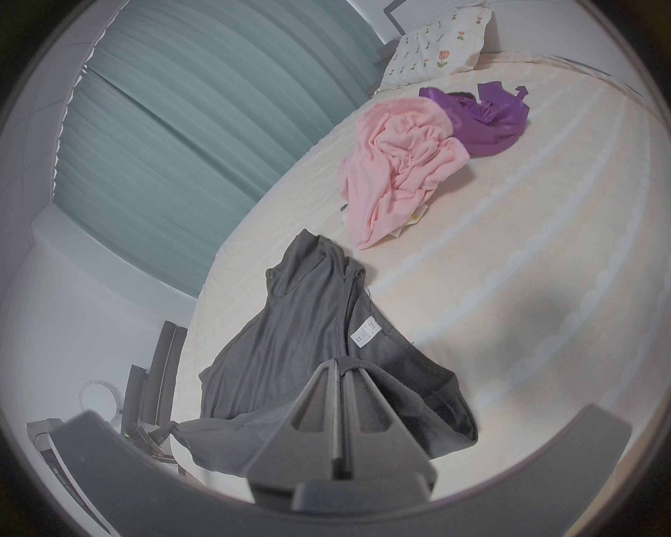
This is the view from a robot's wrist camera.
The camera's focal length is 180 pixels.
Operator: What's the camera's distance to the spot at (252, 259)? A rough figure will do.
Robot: 59 centimeters
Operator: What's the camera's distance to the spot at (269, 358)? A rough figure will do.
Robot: 27 centimeters
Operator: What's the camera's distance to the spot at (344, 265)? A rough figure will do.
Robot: 25 centimeters
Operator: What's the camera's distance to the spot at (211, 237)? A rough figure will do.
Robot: 159 centimeters
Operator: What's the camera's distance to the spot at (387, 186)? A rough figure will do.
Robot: 22 centimeters
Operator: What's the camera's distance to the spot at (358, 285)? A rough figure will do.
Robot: 22 centimeters
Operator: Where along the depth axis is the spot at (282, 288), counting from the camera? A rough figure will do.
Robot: 34 centimeters
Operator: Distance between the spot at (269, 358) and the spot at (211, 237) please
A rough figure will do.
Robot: 181 centimeters
